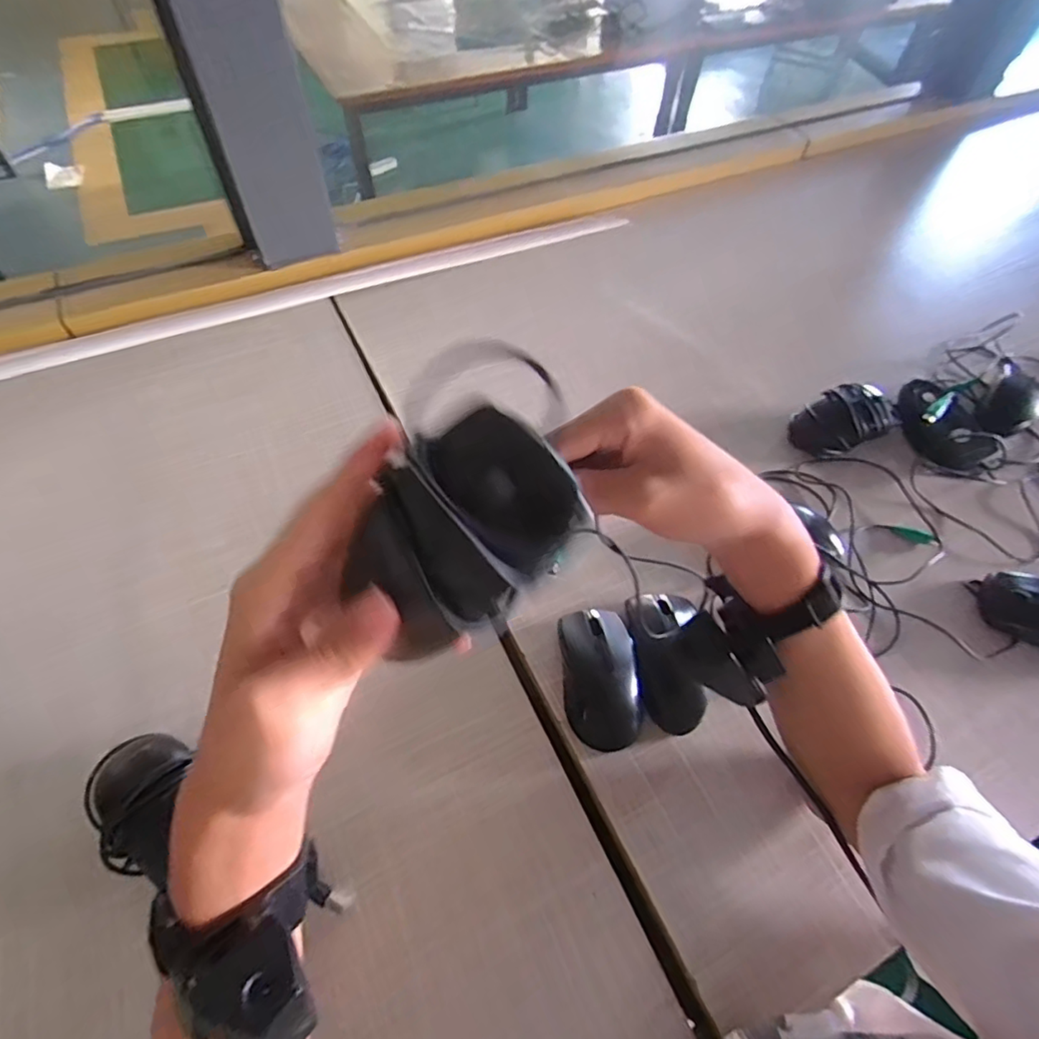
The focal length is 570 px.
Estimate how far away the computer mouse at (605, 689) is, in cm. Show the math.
Edges: (589, 609), (610, 752)
Real span ≈ 11.1 cm
Span in pixels = √((610 − 589)² + (752 − 609)²) = 145 px
Distance from the camera = focal length × real span ÷ span in pixels = 570 × 11.1 ÷ 145 = 43.6 cm
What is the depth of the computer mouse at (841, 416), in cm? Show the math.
Edges: (789, 443), (886, 397)
Real span ≈ 11.0 cm
Span in pixels = √((886 − 789)² + (443 − 397)²) = 107 px
Distance from the camera = focal length × real span ÷ span in pixels = 570 × 11.0 ÷ 107 = 58.6 cm
